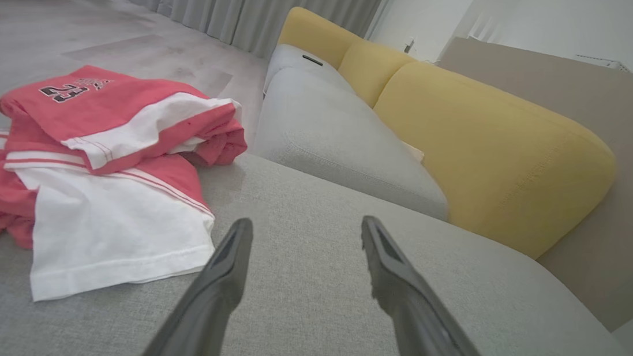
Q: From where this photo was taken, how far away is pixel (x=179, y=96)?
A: It's about 28.4 centimetres away.
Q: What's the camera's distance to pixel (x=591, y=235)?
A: It's roughly 79.8 centimetres from the lens.
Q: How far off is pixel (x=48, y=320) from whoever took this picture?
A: 15.5 centimetres from the camera.
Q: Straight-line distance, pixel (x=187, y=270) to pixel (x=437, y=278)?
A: Best guess: 30.5 centimetres.
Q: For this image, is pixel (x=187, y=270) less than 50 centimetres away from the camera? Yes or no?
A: yes
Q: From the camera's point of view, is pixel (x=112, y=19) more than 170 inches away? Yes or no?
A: no
